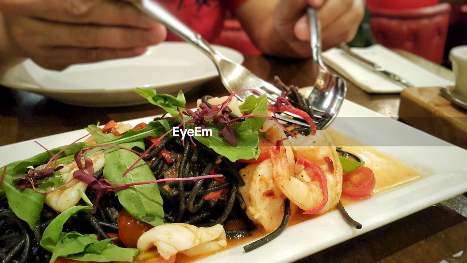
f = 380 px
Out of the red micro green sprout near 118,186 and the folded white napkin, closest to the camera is the red micro green sprout.
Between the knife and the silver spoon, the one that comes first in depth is the silver spoon.
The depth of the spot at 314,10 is 46.6 cm.
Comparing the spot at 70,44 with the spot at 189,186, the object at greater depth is the spot at 70,44.
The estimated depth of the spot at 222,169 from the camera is 26.1 cm.
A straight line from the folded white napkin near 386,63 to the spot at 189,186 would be 39.8 cm long.
